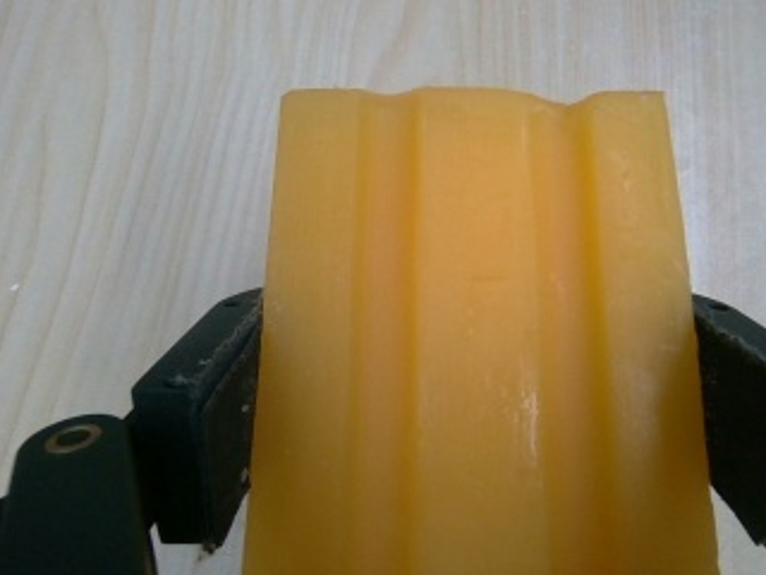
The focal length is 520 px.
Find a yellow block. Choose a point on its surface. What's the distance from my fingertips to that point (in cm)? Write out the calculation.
Where the fingertips would meet: pixel (468, 317), depth ≈ 11.2 cm
Yellow block: pixel (477, 348), depth ≈ 7.8 cm
Forward = object depth − fingertip depth = 7.8 − 11.2 = -3.4 cm
Right of the fingertips ≈ -0.2 cm
Down from the fingertips ≈ 0.3 cm
Straight-line distance = √(forward² + right² + down²) = √((-3.4)² + (-0.2)² + 0.3²) = 3.4 cm
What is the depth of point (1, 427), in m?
0.17
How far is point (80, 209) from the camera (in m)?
0.18
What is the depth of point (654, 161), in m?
0.09
